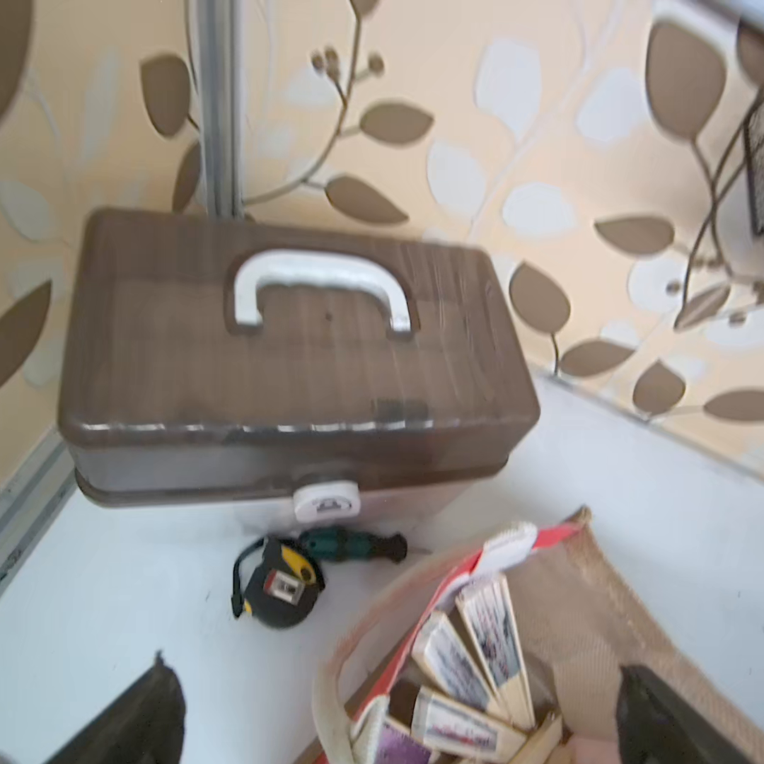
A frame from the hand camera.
<question>Moving forward 60 cm along where it's aimed, does the hand stay short of the white handle at [320, 269]? Yes or no?</question>
<answer>no</answer>
<question>Sideways distance, fingertips to the white handle at [320, 269]?</question>
<answer>About 5.9 cm left.</answer>
<question>how much up/down does the arm need to go, in the gripper frame, to face the white handle at [320, 269] straight on</question>
<answer>Approximately 2.7 cm up.</answer>
